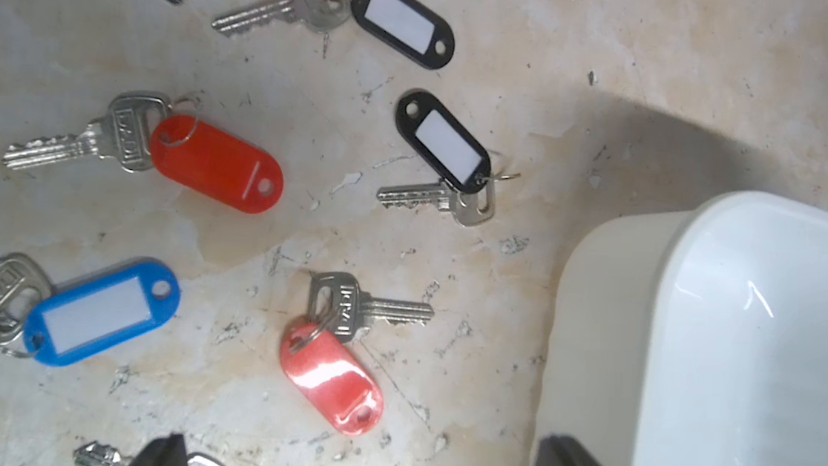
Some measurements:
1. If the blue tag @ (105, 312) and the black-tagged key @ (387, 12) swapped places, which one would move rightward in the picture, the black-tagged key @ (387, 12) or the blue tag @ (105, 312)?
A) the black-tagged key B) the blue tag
B)
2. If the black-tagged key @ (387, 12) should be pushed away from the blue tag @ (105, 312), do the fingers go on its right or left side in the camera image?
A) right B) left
B)
